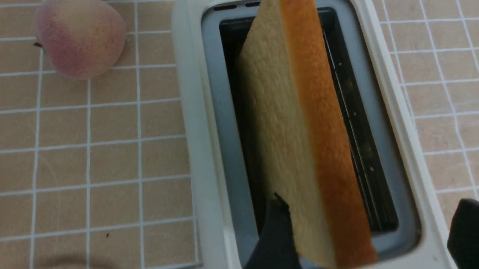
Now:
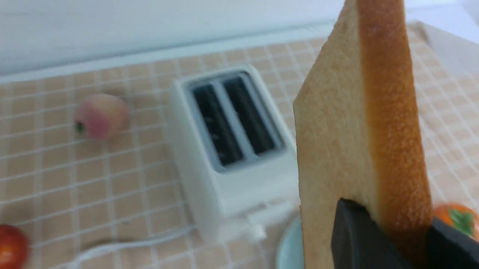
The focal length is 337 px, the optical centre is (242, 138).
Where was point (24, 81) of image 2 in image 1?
out of view
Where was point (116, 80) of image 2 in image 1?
out of view
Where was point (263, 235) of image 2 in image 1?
out of view
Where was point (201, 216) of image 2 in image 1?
out of view
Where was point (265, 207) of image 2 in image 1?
out of view
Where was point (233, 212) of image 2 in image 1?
out of view
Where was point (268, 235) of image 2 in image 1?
out of view
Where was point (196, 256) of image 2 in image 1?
out of view
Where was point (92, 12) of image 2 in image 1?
out of view
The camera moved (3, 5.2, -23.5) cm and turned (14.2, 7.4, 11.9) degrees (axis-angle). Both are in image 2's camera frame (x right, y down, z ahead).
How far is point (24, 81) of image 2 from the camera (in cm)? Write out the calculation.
Same point in image 1: out of view, so can't triangulate
Estimated depth ≈ 59.1 cm
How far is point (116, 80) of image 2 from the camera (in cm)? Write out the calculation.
Same point in image 1: out of view, so can't triangulate
Estimated depth ≈ 62.9 cm
